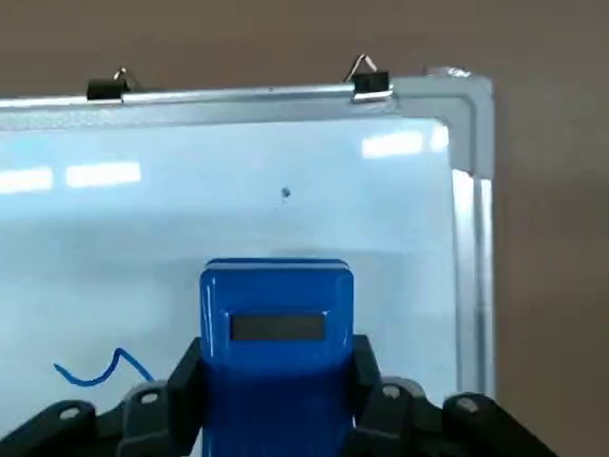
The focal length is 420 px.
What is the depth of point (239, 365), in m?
0.131
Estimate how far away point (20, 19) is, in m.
0.201
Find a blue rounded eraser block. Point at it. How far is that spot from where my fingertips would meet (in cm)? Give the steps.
Where the fingertips would meet: at (283, 350), depth ≈ 15.6 cm
Blue rounded eraser block: at (277, 320), depth ≈ 13.2 cm
Forward = object depth - fingertip depth = 13.2 - 15.6 = -2.4 cm
Right of the fingertips ≈ -0.1 cm
Down from the fingertips ≈ -1.8 cm
Distance = sqrt(forward^2 + right^2 + down^2) = sqrt((-2.4)^2 + (-0.1)^2 + (-1.8)^2) = 3.0 cm
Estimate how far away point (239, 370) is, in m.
0.131
